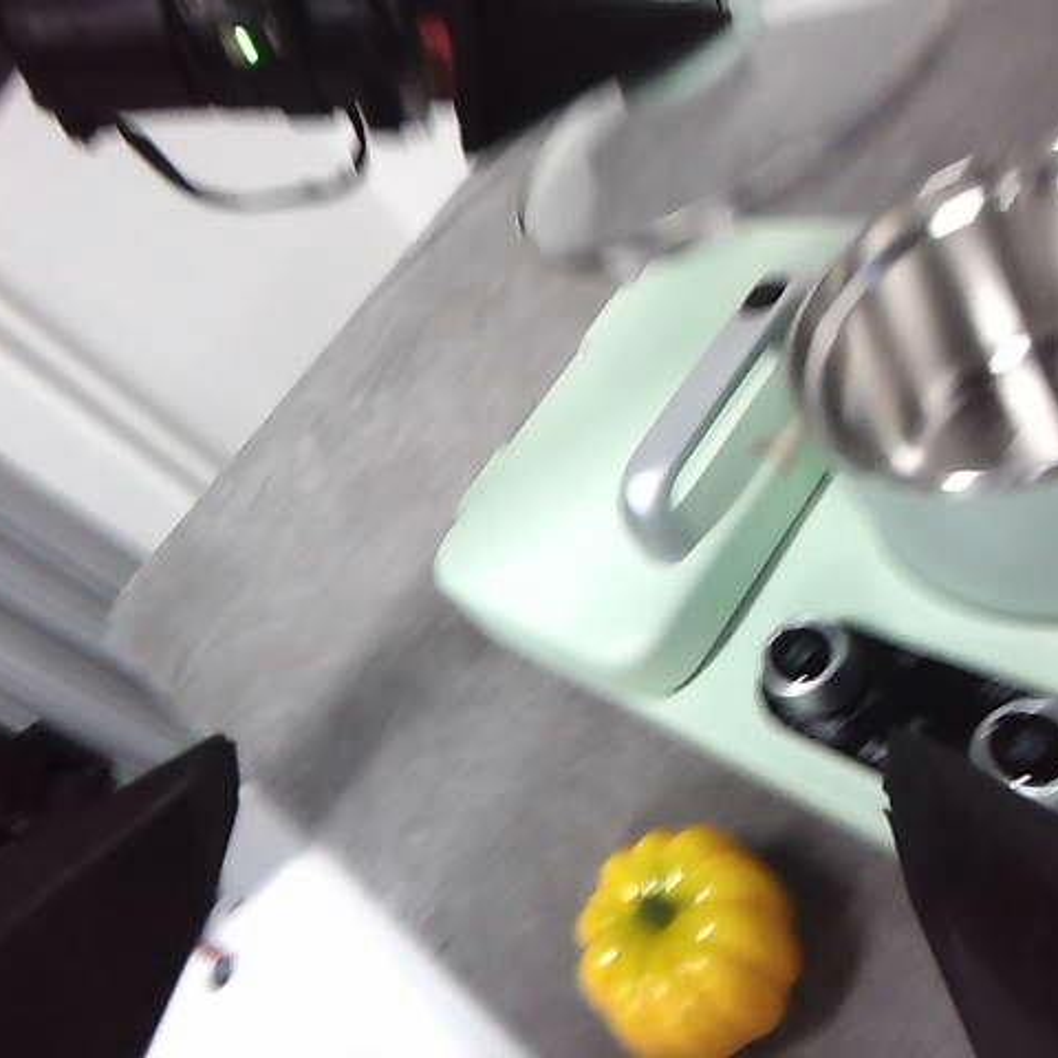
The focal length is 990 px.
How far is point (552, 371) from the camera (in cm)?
70.8
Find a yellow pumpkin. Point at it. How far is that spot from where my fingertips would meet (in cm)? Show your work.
Where the fingertips would meet: pixel (565, 764), depth ≈ 12.3 cm
Yellow pumpkin: pixel (684, 931), depth ≈ 35.5 cm
Forward = object depth - fingertip depth = 35.5 - 12.3 = 23.2 cm
Right of the fingertips ≈ 4.4 cm
Down from the fingertips ≈ 11.5 cm
Distance = √(forward² + right² + down²) = √(23.2² + 4.4² + 11.5²) = 26.3 cm
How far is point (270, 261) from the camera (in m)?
1.526
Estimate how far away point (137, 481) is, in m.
1.482
